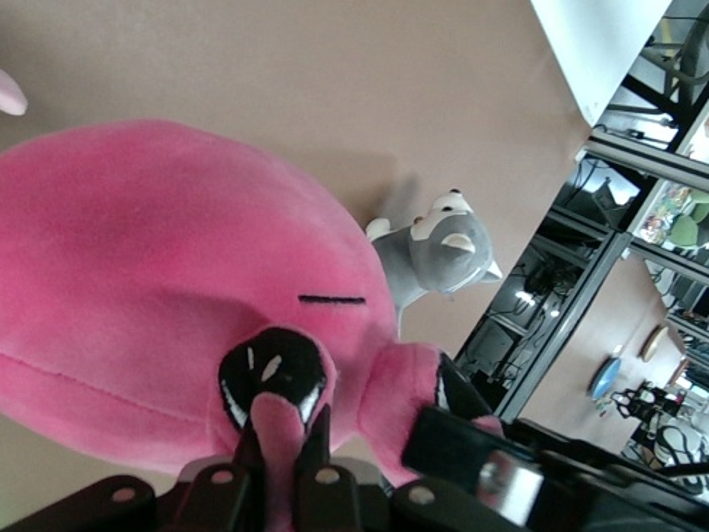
What distance is the point at (45, 415) from the camera at, in centimeters? Tell me briefly. Answer: Roughly 17.7 cm from the viewpoint.
Which lies at a shorter distance from the camera: the point at (574, 326) or the point at (197, 268)? Tell me briefly. Answer: Closer: the point at (197, 268)
From where this photo was taken, how far away is the point at (126, 332), in centimeters? Tell me briefly. Answer: I'd estimate 18.4 cm.
